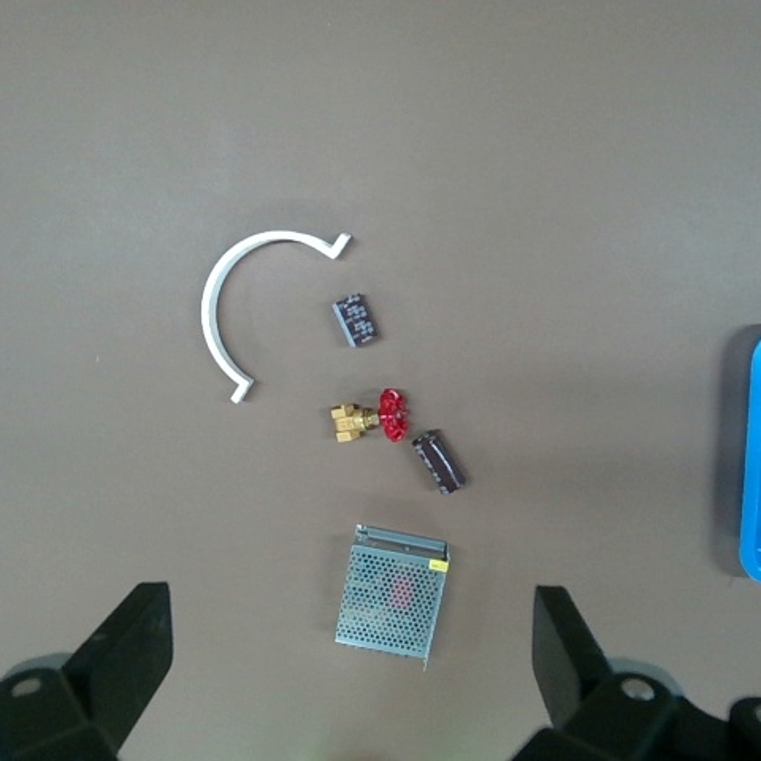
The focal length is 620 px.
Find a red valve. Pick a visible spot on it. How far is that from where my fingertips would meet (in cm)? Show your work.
Where the fingertips would meet: pixel (351, 619), depth ≈ 16.4 cm
Red valve: pixel (393, 411), depth ≈ 58.8 cm
Forward = object depth - fingertip depth = 58.8 - 16.4 = 42.4 cm
Right of the fingertips ≈ 1.4 cm
Down from the fingertips ≈ -3.9 cm
Straight-line distance = √(forward² + right² + down²) = √(42.4² + 1.4² + (-3.9)²) = 42.6 cm
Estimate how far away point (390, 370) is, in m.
0.626
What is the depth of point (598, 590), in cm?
65.5
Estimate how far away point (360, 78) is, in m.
0.585
